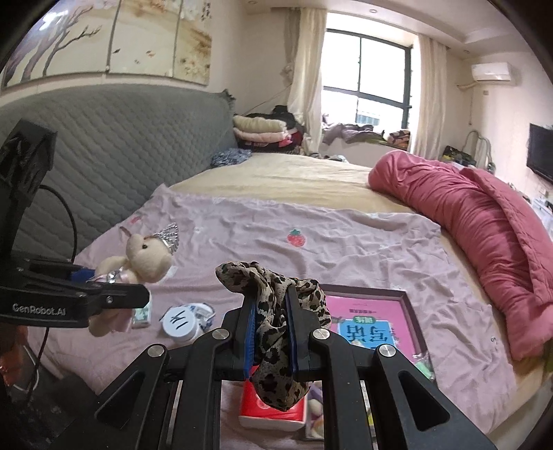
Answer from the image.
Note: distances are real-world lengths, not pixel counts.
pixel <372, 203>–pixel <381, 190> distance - 8.5in
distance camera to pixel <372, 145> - 100.8in
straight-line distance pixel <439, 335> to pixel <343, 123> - 117.5in
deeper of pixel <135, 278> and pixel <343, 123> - pixel <343, 123>
